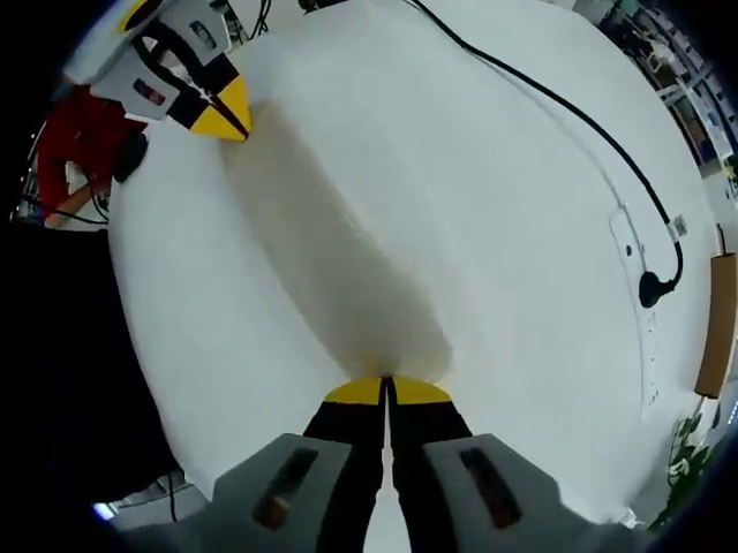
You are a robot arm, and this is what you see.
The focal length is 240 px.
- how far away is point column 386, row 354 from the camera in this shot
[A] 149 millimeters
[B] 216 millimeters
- A
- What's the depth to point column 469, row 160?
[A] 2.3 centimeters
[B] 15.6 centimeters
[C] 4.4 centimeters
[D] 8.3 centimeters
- B
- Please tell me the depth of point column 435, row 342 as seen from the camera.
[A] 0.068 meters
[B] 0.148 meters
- B
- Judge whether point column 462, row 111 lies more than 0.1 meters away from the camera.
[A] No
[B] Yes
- B
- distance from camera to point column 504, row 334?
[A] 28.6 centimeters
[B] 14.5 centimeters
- B
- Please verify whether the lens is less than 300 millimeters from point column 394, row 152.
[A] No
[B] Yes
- B
